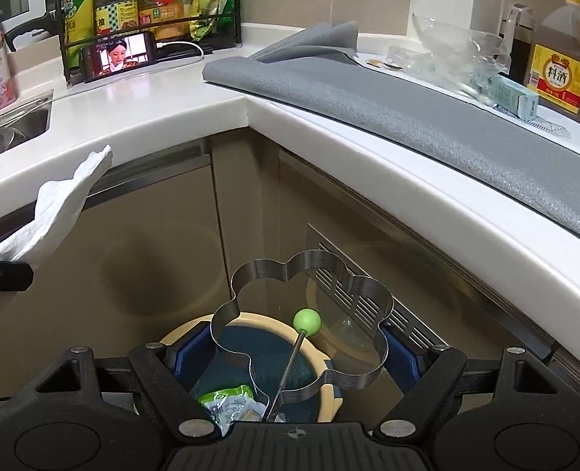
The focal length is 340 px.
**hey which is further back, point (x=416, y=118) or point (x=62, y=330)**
Probably point (x=62, y=330).

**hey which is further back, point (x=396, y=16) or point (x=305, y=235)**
Probably point (x=396, y=16).

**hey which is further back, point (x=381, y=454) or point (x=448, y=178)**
Probably point (x=448, y=178).

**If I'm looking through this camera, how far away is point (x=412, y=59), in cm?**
It's roughly 48.4 centimeters from the lens.

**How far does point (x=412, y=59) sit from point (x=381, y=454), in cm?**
The distance is about 57.3 centimeters.

